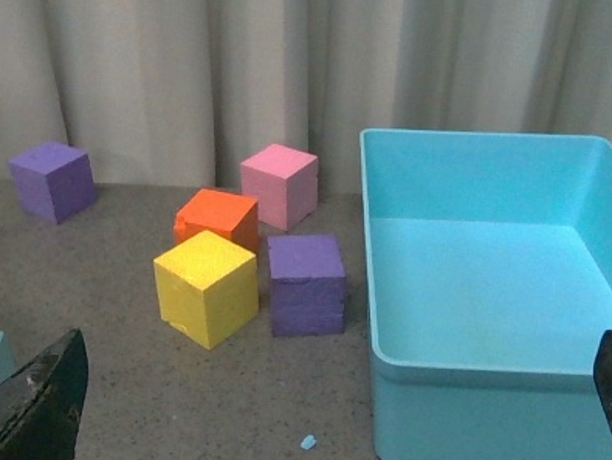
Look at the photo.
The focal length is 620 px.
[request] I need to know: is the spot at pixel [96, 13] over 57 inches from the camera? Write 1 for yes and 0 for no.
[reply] 0
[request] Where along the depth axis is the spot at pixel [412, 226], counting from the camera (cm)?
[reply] It's 65.4 centimeters away.
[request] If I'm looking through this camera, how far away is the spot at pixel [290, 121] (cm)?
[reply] It's roughly 68.0 centimeters from the lens.
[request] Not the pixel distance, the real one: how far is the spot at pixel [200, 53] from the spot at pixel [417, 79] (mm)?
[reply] I'd say 240 millimeters.
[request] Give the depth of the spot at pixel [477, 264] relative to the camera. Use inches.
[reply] The camera is 23.7 inches from the spot at pixel [477, 264].
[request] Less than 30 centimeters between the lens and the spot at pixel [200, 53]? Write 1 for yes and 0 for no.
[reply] 0
